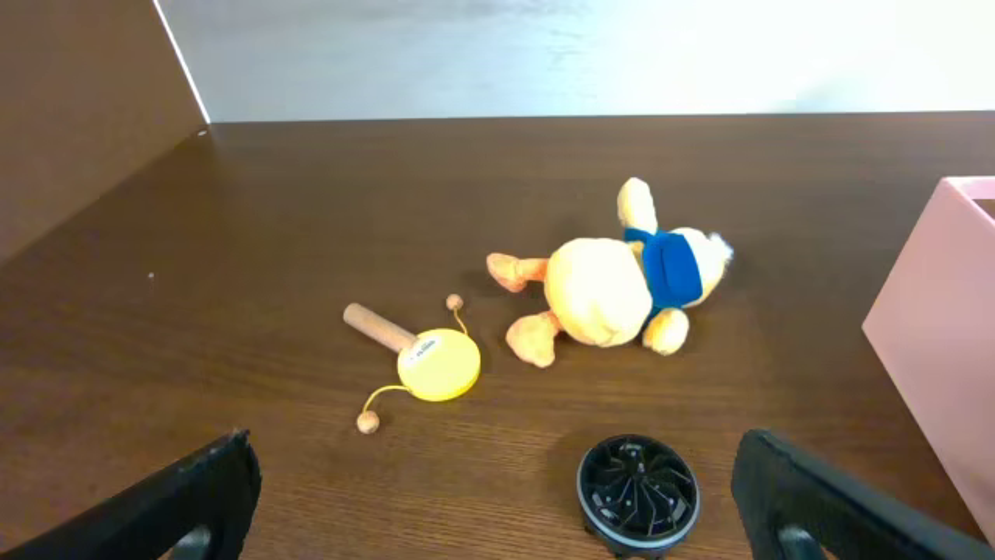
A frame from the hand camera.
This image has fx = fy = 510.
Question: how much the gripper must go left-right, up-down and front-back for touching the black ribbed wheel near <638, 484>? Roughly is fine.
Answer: You'd move 6 centimetres to the right, 10 centimetres down and 9 centimetres forward.

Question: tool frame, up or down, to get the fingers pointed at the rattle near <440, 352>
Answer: To aim directly at the rattle near <440, 352>, the end effector must shift, in its own frame, down.

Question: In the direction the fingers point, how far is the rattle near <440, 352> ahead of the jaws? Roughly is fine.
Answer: 19 centimetres in the pointing direction.

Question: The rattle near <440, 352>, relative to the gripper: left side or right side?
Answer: The rattle near <440, 352>? left.

